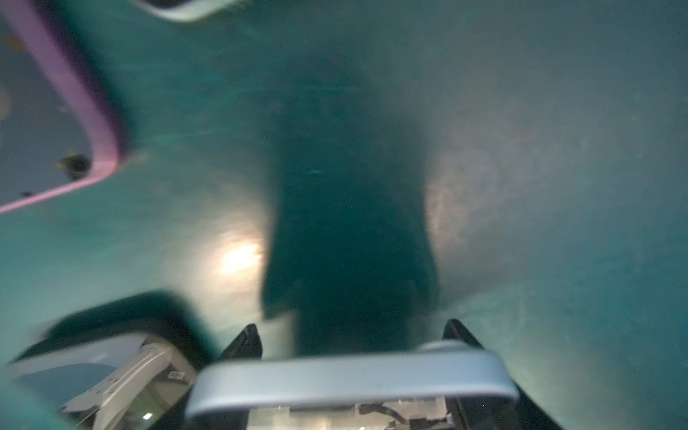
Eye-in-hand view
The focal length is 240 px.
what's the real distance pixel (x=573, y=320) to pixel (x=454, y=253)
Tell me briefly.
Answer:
Around 7.0 cm, point to point.
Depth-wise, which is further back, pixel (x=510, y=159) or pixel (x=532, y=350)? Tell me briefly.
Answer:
I'd go with pixel (x=532, y=350).
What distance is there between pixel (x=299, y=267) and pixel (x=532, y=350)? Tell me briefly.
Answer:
Looks like 11.7 cm.
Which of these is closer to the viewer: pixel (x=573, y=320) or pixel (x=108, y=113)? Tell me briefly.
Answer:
Pixel (x=108, y=113) sits closer.
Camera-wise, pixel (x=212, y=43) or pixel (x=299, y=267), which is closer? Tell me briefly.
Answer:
Pixel (x=212, y=43) is the nearer one.
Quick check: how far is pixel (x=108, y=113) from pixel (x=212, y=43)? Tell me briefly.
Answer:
About 3.5 cm.
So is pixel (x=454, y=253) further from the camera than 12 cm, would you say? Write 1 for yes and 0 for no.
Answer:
0
